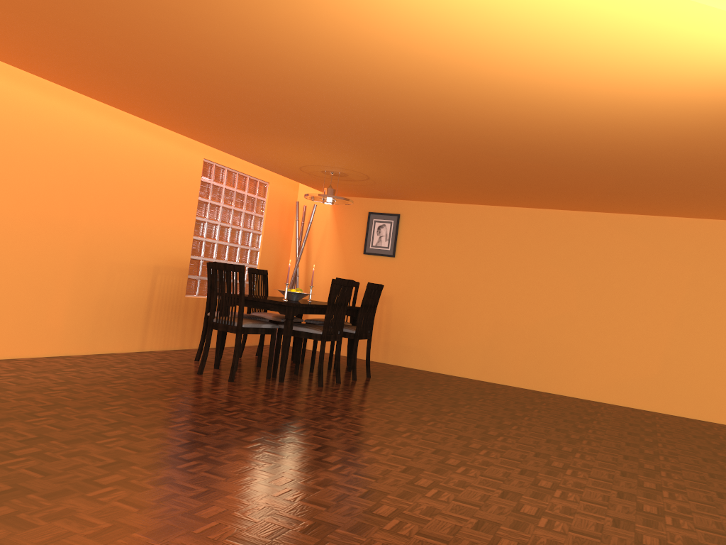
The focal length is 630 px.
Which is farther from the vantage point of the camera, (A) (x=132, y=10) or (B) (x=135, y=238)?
(B) (x=135, y=238)

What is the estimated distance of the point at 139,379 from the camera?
13.0 ft

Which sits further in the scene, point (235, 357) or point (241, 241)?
point (241, 241)

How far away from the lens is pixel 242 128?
4237 millimetres

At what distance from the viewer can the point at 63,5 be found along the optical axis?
98.6 inches

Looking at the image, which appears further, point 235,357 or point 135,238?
point 135,238

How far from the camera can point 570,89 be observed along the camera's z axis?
2.72 metres

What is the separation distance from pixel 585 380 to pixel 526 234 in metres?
1.46

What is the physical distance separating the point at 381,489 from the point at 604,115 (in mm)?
2008

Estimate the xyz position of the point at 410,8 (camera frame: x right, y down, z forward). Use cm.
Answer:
(16, -90, 214)

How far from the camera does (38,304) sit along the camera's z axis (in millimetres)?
4241

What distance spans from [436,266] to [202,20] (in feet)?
14.0

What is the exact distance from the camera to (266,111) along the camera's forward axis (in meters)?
3.73

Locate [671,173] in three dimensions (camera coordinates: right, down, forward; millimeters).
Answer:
(1950, -626, 3981)

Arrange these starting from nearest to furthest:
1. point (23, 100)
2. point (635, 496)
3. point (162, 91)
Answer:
point (635, 496) < point (162, 91) < point (23, 100)

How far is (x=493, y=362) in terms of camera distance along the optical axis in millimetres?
6082

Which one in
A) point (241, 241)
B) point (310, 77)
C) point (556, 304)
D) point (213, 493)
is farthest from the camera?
point (241, 241)

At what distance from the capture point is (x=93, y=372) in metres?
4.00

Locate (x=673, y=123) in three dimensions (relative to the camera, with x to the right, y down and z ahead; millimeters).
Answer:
(1481, -709, 3002)

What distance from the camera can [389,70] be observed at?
9.10 feet

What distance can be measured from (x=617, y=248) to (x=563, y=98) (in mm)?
3227

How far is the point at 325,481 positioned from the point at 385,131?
2218mm

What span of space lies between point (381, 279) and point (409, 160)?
222 centimetres
